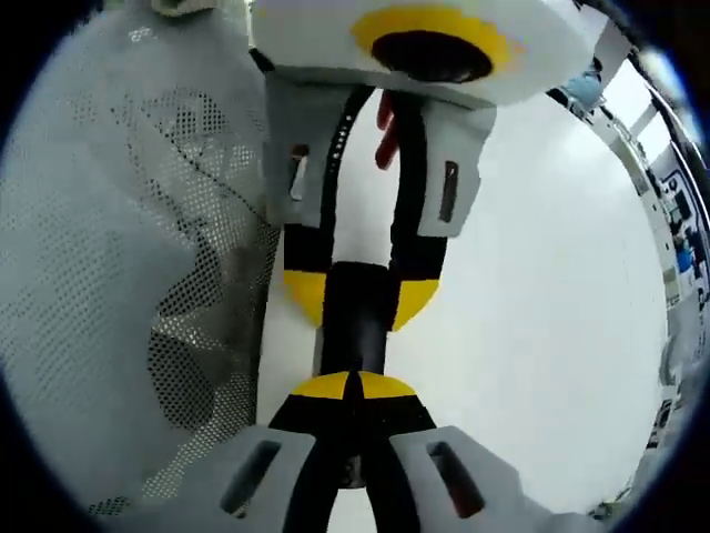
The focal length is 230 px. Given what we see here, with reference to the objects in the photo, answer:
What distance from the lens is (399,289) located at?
0.371 ft

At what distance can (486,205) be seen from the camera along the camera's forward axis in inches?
7.29

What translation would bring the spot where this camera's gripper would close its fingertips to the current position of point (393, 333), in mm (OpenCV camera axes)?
(15, -12, 19)

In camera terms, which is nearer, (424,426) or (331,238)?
(424,426)

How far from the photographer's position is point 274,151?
2.90 inches

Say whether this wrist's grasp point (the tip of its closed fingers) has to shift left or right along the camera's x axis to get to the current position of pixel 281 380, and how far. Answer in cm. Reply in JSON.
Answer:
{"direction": "left", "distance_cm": 5.8}

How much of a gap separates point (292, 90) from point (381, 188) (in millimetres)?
131

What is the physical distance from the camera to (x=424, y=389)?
13.6cm

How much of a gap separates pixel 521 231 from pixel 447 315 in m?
0.12

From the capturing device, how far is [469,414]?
129mm

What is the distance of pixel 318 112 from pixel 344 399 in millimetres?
104

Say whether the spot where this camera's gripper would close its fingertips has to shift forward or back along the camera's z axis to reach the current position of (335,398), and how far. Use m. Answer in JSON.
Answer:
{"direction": "back", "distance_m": 0.048}

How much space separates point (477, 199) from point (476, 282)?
80mm

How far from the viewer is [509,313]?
15.4 cm

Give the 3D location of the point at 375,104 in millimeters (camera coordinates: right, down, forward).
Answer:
(26, -186, 222)

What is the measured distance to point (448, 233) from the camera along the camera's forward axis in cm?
9.5

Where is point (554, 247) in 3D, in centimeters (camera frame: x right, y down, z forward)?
(21.2, -2.1, 17.9)

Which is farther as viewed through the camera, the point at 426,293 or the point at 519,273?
the point at 519,273

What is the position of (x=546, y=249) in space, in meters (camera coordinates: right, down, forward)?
(0.195, -0.017, 0.177)

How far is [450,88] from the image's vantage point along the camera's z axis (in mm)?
50

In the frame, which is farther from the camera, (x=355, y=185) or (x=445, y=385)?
(x=355, y=185)

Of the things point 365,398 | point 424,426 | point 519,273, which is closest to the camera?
point 424,426

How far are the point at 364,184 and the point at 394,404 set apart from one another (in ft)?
0.52

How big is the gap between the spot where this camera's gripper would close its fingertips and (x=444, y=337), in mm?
55

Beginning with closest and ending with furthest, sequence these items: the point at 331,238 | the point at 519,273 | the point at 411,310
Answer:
the point at 331,238, the point at 411,310, the point at 519,273

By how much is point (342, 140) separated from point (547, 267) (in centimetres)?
22.0

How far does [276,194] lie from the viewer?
3.35 inches
